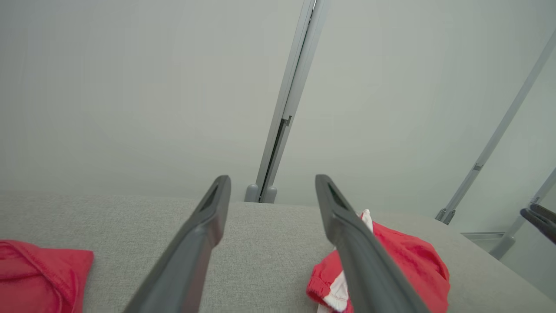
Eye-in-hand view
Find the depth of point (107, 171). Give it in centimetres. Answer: Around 60.3 cm.
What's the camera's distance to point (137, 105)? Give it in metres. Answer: Roughly 0.551 m from the viewpoint.
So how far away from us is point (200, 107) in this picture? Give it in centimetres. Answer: Maybe 59.3 cm.
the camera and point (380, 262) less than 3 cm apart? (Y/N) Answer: N
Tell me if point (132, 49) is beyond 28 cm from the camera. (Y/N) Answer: Y
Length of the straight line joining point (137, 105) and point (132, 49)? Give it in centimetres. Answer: roughly 13.4 cm
